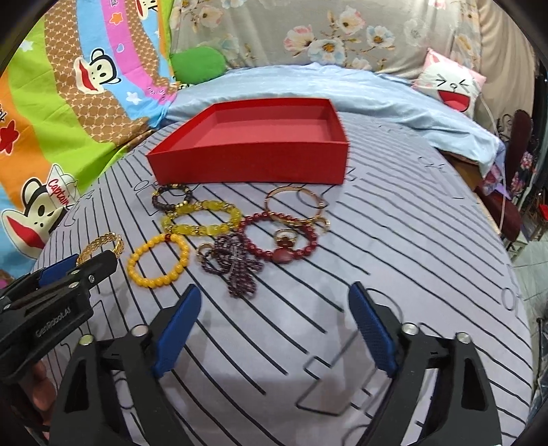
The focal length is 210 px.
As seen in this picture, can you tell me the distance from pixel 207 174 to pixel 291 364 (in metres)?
0.213

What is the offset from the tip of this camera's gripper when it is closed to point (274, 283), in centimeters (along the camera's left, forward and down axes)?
(0.1, 2.4, 0.2)

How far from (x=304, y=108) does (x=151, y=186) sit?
1.031ft

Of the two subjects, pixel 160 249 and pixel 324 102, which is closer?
pixel 160 249

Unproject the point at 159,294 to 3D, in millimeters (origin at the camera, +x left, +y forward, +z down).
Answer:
(95, 150, 52)

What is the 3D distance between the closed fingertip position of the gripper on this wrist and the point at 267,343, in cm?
3.7

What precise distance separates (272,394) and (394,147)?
0.367m

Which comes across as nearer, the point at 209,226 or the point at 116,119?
the point at 209,226

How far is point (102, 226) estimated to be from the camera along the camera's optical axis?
0.706 feet

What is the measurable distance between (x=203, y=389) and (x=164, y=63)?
1.128m

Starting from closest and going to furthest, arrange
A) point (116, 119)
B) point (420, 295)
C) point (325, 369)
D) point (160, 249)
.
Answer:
1. point (325, 369)
2. point (420, 295)
3. point (160, 249)
4. point (116, 119)

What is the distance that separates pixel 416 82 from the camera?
2.466ft

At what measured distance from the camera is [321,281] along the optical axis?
0.492 ft

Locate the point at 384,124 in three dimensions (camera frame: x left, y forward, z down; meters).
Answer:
(-0.238, 0.378, -0.232)

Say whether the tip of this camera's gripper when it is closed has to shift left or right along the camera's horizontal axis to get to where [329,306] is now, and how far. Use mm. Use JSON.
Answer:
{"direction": "right", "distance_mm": 36}

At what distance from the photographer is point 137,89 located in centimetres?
48.0

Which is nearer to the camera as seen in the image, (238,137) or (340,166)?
(340,166)

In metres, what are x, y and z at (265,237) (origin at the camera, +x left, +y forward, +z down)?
(0.008, 0.184, 0.006)

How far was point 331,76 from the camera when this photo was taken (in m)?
0.767

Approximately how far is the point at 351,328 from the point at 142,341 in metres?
0.120

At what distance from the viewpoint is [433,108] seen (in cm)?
48.6

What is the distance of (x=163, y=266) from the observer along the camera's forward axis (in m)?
0.170

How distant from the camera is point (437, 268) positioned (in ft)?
0.466

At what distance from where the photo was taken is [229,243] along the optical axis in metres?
0.173

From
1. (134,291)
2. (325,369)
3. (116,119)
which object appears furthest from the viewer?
(116,119)

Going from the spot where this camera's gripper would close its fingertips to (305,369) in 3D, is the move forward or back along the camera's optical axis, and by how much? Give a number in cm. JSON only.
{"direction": "back", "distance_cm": 2.2}

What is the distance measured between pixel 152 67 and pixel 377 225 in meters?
0.961
